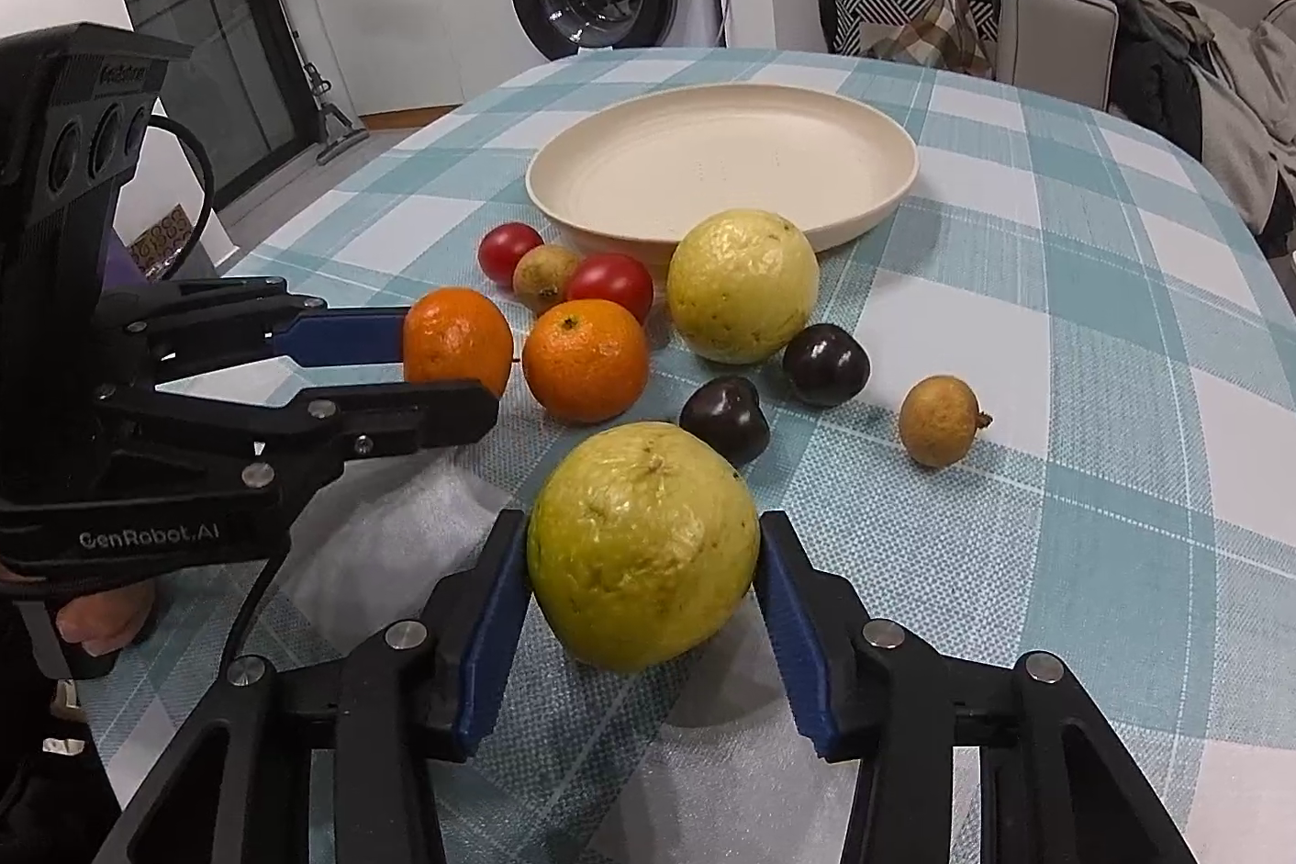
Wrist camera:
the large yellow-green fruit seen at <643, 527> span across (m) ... 0.047
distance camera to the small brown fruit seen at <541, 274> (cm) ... 21.9
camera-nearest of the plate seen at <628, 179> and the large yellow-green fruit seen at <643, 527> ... large yellow-green fruit
